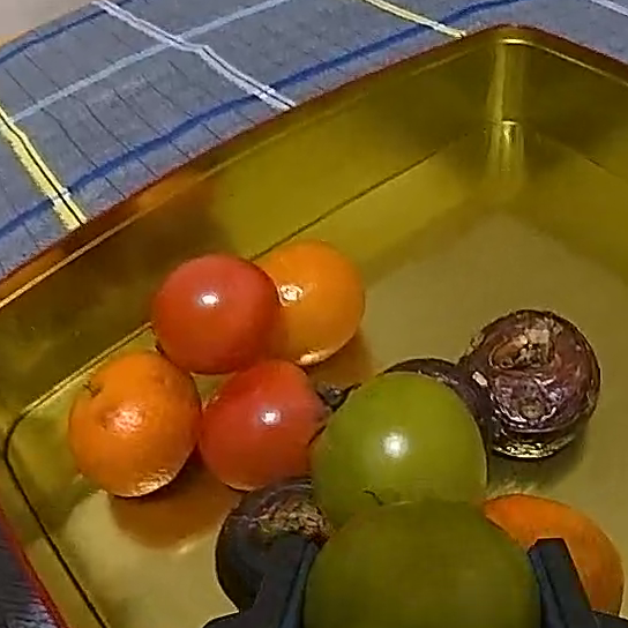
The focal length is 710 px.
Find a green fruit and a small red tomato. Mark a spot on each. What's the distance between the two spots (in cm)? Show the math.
Green fruit: at (420, 615), depth ≈ 9.3 cm
Small red tomato: at (215, 308), depth ≈ 16.1 cm
Difference in the image plane ≈ 6.8 cm
Depth difference = 16.1 − 9.3 = 6.8 cm
Distance = √(difference in the image plane² + depth difference²) = √(6.8² + 6.8²) = 9.6 cm
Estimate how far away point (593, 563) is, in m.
0.14
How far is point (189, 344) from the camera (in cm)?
16.3
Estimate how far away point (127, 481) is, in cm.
16.3
